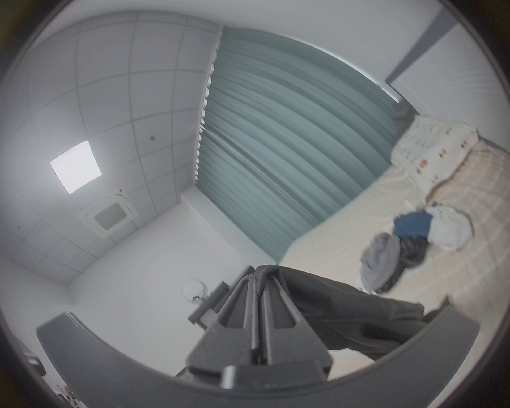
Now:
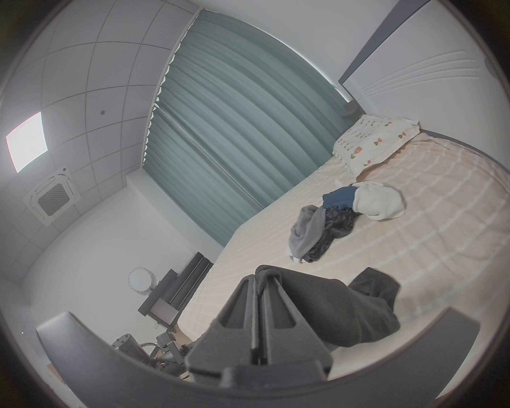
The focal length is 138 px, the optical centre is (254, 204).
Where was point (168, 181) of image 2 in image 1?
[219, 197]
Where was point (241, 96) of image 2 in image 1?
[285, 109]
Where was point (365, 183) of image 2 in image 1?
[439, 208]
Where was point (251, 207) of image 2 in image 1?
[304, 221]
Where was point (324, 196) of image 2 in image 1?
[395, 221]
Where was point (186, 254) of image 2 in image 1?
[238, 267]
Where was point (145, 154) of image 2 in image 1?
[197, 172]
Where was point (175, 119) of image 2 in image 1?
[222, 139]
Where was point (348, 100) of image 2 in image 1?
[398, 100]
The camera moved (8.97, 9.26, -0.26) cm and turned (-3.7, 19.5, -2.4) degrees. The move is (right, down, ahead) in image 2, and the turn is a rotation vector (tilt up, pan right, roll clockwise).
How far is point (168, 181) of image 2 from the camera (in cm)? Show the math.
In image 1: (219, 197)
Lens distortion: too large to triangulate
Depth ≈ 260.9 cm
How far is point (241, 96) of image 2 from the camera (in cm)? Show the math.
In image 1: (285, 109)
Lens distortion: too large to triangulate
Depth ≈ 135.3 cm
